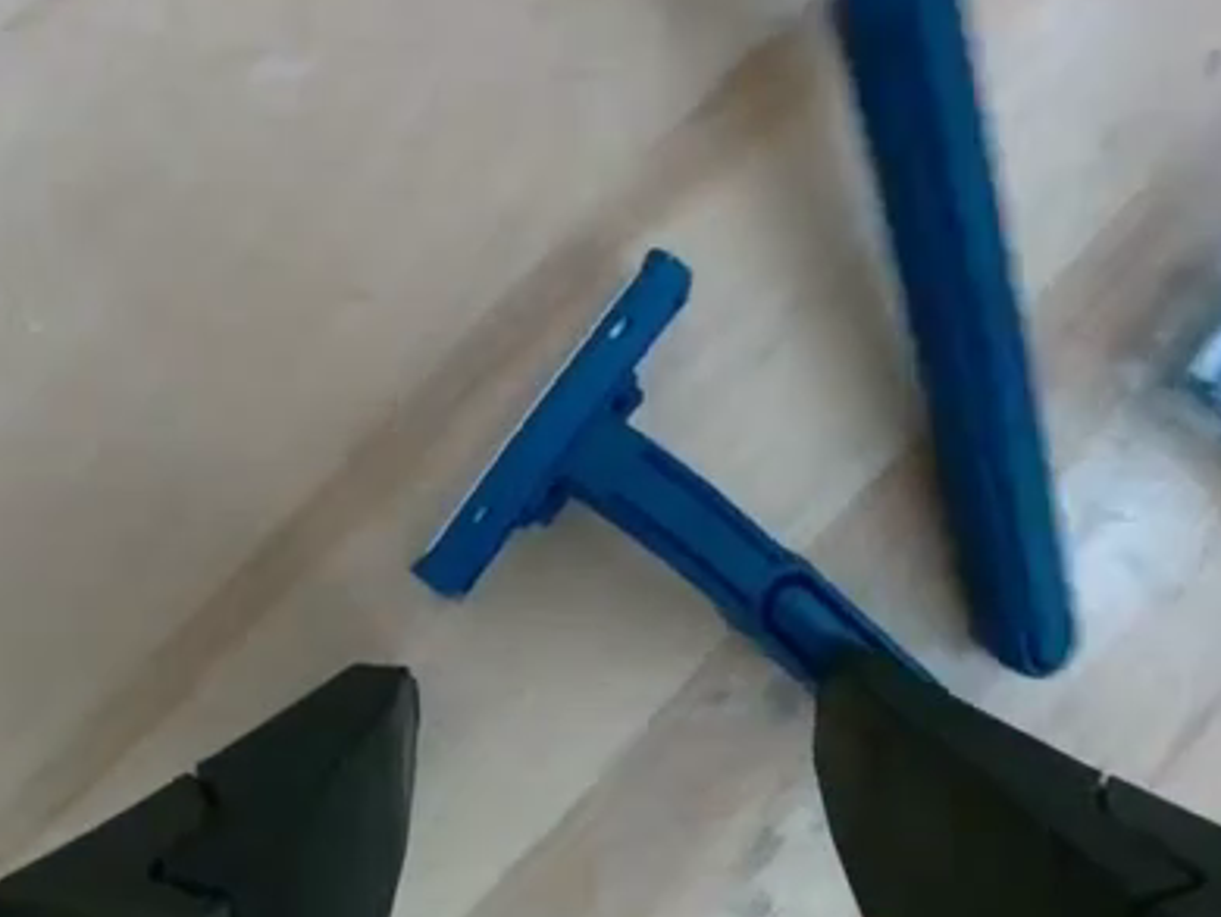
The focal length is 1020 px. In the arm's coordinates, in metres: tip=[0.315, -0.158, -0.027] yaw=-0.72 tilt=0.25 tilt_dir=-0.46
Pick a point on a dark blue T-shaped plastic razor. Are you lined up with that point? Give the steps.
Dark blue T-shaped plastic razor: pixel (662, 508)
Where the gripper would land: (600, 681)
Error right in the image ≈ -0.001 m
Error up in the image ≈ 0.023 m
Image right, in the arm's axes = (cos(yaw), sin(yaw)) = (cos(-0.72), sin(-0.72)) = (0.752, -0.659)
Image up, in the arm's axes = (-sin(yaw), cos(yaw)) = (0.659, 0.752)
Move = error right * image right + error up * image up = -0.001 * (0.752, -0.659) + 0.023 * (0.659, 0.752) = (0.014, 0.018) m
Goal = tip + move = (0.315, -0.158) + (0.014, 0.018) = (0.329, -0.140) m
Distance to move = sqrt(0.014^2 + 0.018^2) = 0.023 m
Lined up (within 0.02 m)? 0.023 >= 0.02, so no
